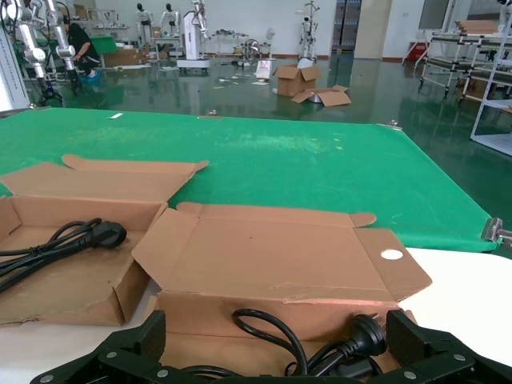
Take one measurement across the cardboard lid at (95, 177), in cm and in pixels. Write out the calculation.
Physical span ≈ 28.7 cm
Opposite edges: (7, 173), (185, 182)
Apparent span = √((185 − 7)² + (182 − 173)²) = 178 px
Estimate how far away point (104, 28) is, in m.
6.21
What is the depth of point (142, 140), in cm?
78.5
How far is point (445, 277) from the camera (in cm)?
40.2
